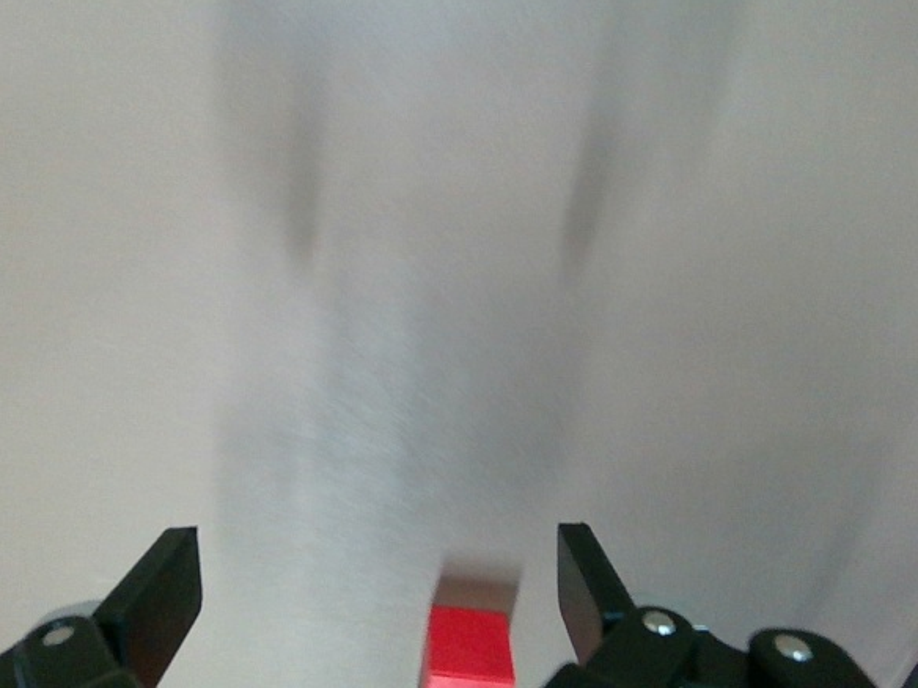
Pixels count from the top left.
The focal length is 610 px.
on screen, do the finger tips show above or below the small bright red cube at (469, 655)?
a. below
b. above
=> b.
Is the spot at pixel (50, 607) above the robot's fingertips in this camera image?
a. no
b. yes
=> a.
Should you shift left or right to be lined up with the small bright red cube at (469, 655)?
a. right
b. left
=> a.
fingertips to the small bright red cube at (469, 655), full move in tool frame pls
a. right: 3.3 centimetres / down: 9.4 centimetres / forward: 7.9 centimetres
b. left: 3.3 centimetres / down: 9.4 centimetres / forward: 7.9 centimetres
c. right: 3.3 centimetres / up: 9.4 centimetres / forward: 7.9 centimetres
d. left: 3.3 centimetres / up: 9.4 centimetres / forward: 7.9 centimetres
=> a.
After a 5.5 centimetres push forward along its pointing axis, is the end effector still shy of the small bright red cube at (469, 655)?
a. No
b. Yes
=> b.
